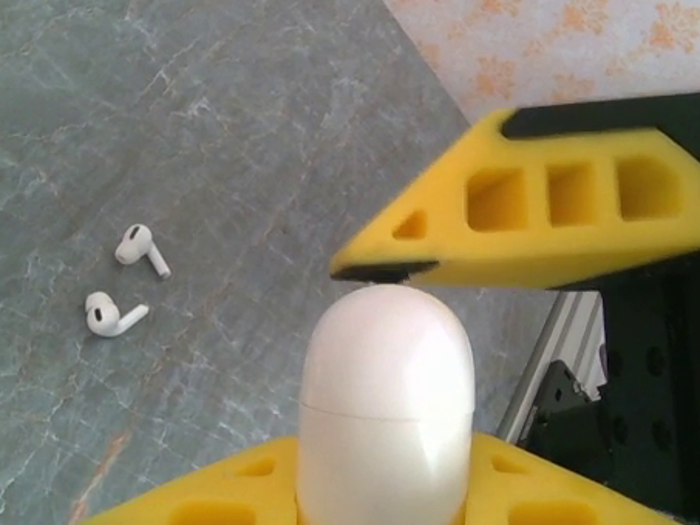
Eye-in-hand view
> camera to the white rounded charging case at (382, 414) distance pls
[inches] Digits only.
2.6
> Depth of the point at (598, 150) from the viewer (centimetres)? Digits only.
9.7
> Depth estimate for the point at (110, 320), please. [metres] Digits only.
0.300
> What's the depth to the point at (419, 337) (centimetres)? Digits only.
6.9
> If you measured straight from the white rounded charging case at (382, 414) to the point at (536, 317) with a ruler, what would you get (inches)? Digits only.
22.7
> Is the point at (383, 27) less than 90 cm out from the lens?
Yes.
